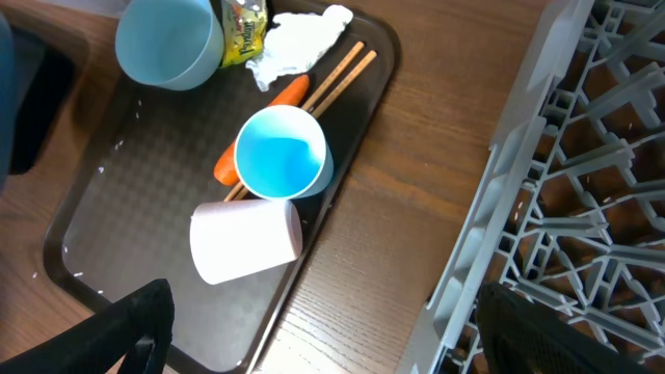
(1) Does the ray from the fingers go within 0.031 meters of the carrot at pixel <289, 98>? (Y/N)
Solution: N
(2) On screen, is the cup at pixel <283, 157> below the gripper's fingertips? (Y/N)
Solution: N.
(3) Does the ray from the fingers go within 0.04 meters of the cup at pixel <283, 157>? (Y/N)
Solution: N
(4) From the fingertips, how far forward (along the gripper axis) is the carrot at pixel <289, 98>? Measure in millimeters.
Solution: 273 millimeters or so.
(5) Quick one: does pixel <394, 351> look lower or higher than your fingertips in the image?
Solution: Pixel <394, 351> is lower in the image.
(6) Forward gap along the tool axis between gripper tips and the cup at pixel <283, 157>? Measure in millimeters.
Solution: Approx. 240 millimeters.
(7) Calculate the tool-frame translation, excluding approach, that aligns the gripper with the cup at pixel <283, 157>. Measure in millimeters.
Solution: Go 47 millimeters to the left and 41 millimeters down.
